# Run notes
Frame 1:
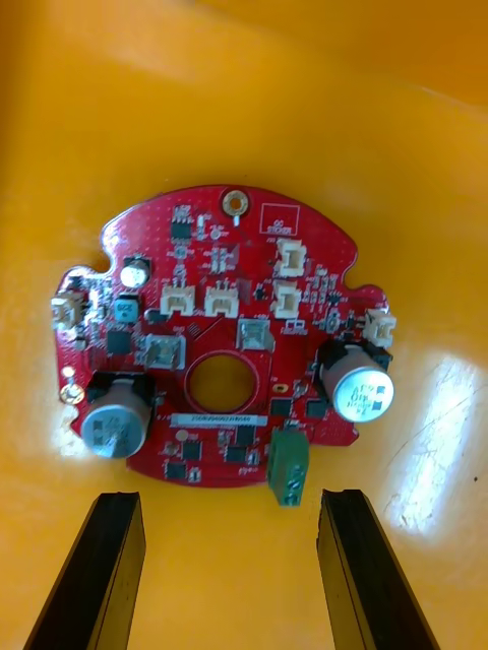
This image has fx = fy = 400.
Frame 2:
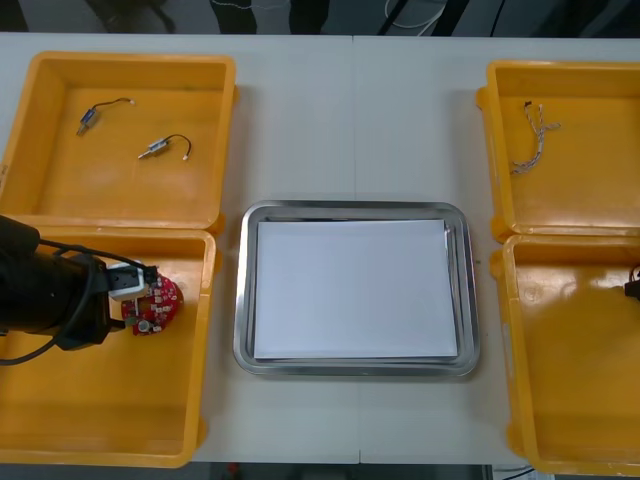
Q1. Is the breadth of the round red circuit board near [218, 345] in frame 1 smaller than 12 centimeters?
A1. Yep.

